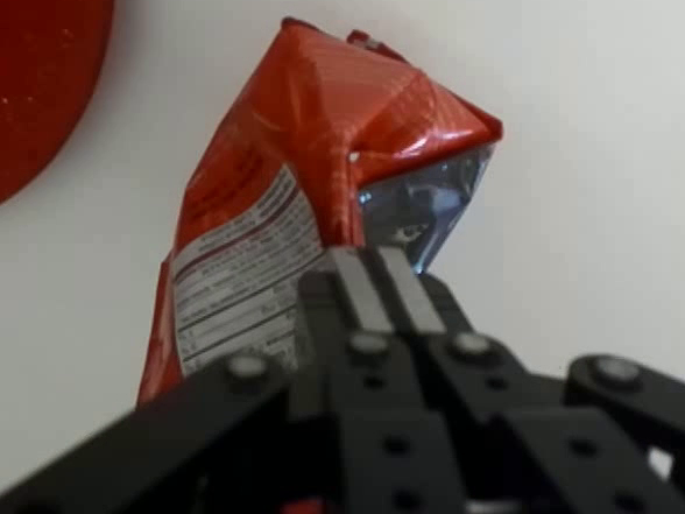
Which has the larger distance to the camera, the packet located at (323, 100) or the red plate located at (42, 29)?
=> the red plate
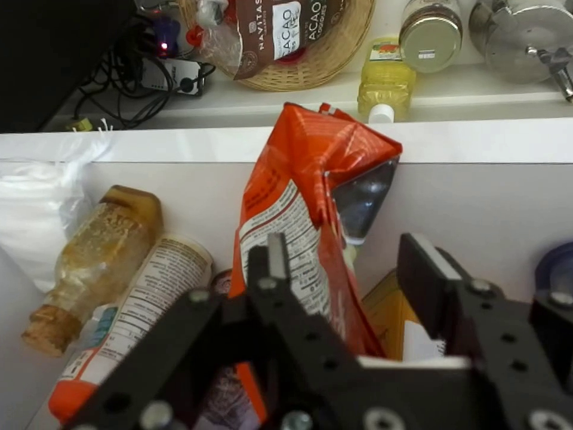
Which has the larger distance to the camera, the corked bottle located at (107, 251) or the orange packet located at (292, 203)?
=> the corked bottle
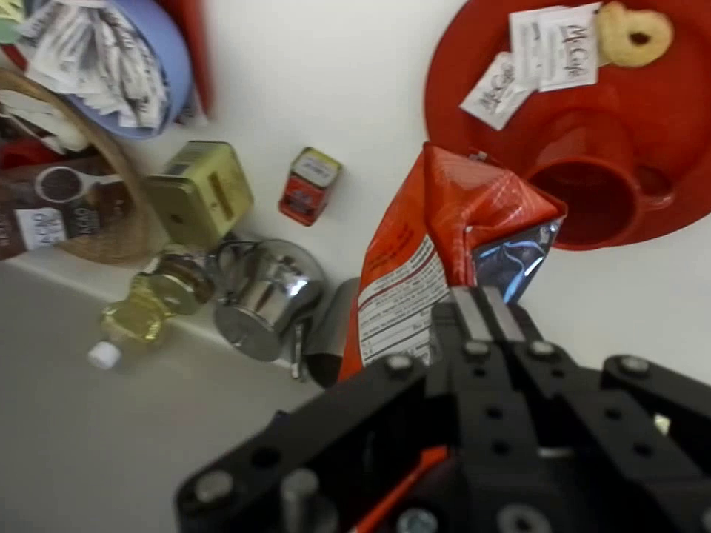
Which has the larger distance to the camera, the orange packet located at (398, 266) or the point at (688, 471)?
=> the orange packet located at (398, 266)
